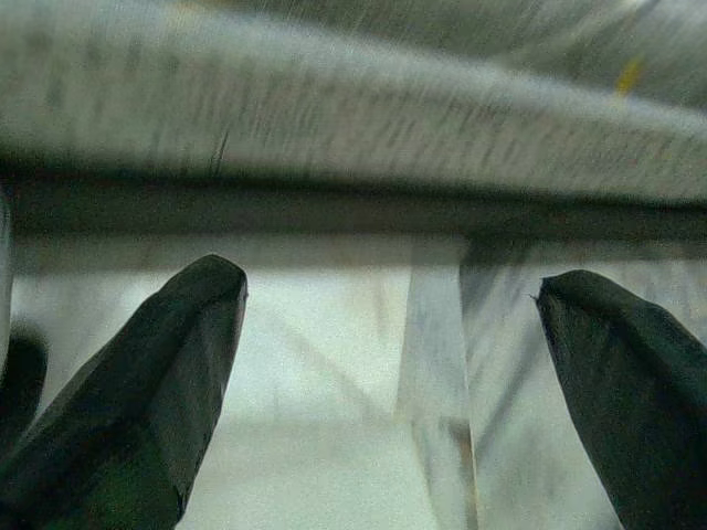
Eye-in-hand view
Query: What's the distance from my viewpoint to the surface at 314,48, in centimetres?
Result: Somewhere near 19.4 cm.
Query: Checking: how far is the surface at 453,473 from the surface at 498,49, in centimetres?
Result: Roughly 58.0 cm.
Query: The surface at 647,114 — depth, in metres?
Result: That's 0.302 m.
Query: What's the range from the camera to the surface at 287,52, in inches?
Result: 7.6 in from the camera.
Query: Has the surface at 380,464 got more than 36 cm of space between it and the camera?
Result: Yes
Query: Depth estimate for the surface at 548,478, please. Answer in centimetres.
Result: Somewhere near 69.2 cm.
